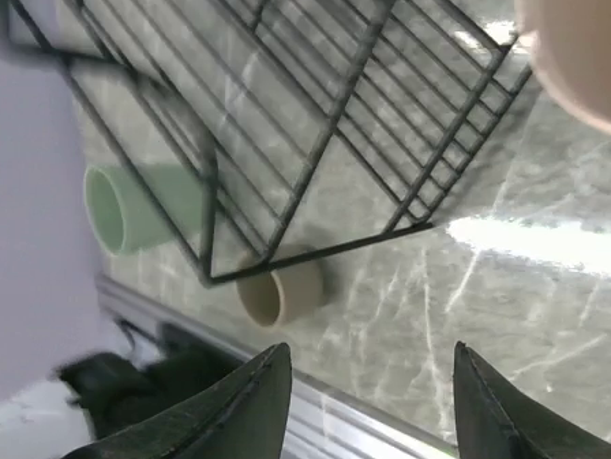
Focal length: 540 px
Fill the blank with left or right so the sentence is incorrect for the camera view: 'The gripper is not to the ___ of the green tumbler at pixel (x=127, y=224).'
right
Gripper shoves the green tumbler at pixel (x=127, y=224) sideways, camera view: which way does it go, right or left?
left
